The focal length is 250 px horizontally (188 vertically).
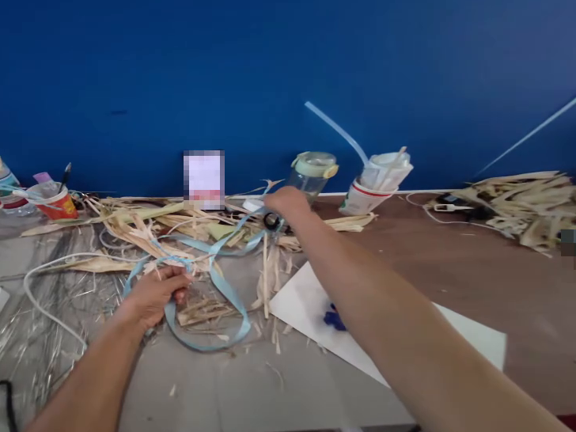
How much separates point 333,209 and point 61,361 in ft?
2.003

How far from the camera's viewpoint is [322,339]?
0.374 m

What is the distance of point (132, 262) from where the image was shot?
34.5 centimetres

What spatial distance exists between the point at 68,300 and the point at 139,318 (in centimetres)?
14.9

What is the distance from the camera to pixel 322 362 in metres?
0.349

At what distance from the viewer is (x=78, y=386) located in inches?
7.45

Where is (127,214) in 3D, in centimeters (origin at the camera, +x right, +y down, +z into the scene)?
(-26.7, -0.3, 37.6)

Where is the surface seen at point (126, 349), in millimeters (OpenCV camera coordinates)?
(-168, 198, 232)

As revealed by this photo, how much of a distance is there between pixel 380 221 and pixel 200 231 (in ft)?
1.216

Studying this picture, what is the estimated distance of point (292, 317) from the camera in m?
0.384

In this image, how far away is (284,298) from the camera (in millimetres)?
406

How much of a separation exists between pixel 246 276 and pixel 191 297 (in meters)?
0.101

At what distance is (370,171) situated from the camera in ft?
1.765

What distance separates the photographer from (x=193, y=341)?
30.5 cm

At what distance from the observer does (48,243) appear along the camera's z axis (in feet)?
1.114

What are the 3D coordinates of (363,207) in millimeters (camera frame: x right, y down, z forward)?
(135, -22, 601)
